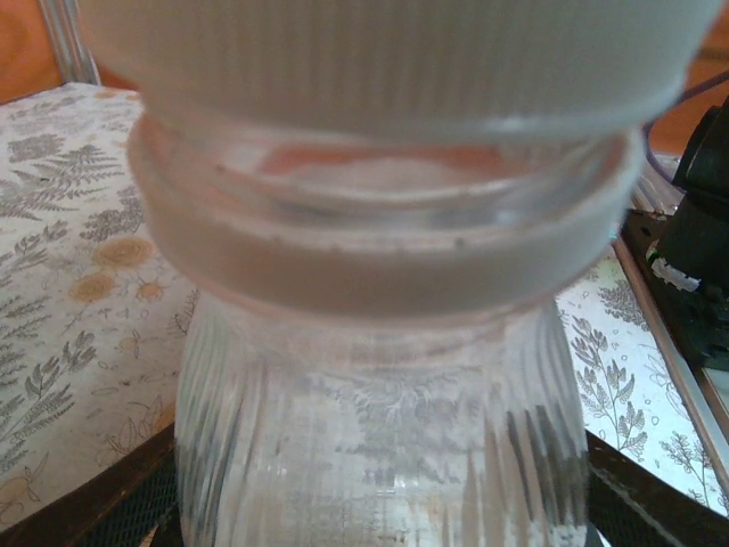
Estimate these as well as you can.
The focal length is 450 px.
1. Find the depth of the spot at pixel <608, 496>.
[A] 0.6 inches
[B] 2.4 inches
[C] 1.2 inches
[B]
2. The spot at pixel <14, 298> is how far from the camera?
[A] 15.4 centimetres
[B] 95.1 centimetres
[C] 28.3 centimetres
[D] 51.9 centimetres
[C]
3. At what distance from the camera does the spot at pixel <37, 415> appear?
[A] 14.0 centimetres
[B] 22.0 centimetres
[B]
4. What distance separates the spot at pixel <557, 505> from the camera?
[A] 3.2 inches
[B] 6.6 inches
[A]
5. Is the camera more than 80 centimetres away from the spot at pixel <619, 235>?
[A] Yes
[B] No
[B]
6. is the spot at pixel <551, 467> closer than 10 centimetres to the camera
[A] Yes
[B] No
[A]
